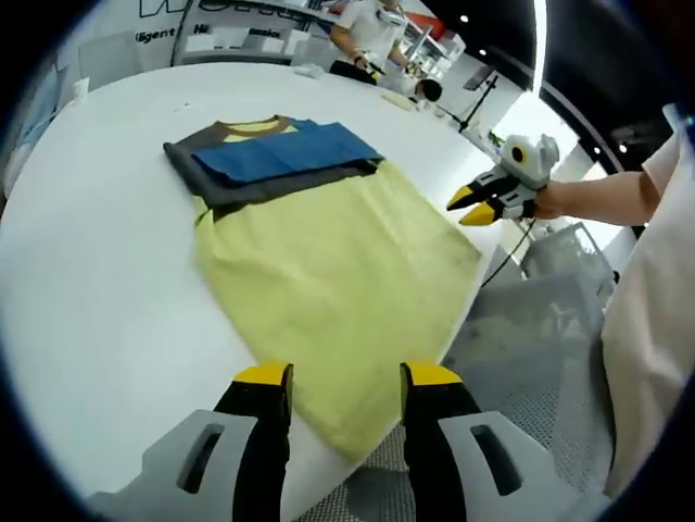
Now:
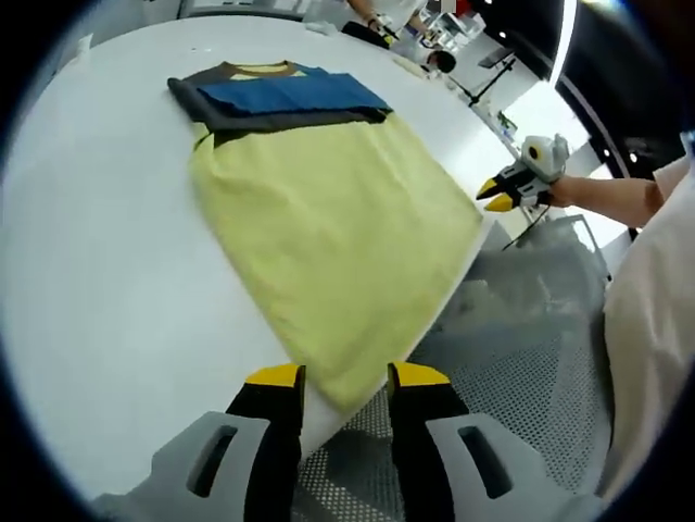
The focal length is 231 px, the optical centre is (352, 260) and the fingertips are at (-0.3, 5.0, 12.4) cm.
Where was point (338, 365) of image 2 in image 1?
[345, 422]
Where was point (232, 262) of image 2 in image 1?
[242, 340]
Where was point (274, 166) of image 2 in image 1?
[273, 240]
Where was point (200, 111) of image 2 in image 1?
[197, 183]
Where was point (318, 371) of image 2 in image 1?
[327, 427]
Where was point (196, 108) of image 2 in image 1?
[192, 179]
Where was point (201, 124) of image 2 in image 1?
[199, 198]
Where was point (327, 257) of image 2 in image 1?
[329, 326]
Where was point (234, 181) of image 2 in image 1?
[236, 261]
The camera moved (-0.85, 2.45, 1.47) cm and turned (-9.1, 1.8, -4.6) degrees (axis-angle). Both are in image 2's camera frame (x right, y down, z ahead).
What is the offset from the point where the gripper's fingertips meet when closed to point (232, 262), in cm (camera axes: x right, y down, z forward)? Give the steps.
In image 1: (242, 340)
Lens distortion: too large to triangulate
Depth by eye ≈ 13.3 cm
Right of the camera ≈ -7.6 cm
Down from the camera ≈ 0.1 cm
From the fingertips = (right, down, depth) - fingertips = (-7.6, 0.1, 13.3) - (-0.3, 5.0, 12.4) = (-7.3, -4.9, 0.9) cm
Would the fingertips close on that exact spot? no
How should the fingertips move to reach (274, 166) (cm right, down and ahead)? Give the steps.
In image 1: (273, 240)
Lens distortion: too large to triangulate
Depth by eye ≈ 17.7 cm
Right of the camera ≈ -6.6 cm
Down from the camera ≈ -7.9 cm
From the fingertips = (right, down, depth) - fingertips = (-6.6, -7.9, 17.7) - (-0.3, 5.0, 12.4) = (-6.3, -12.9, 5.3) cm
Would the fingertips close on that exact spot? no
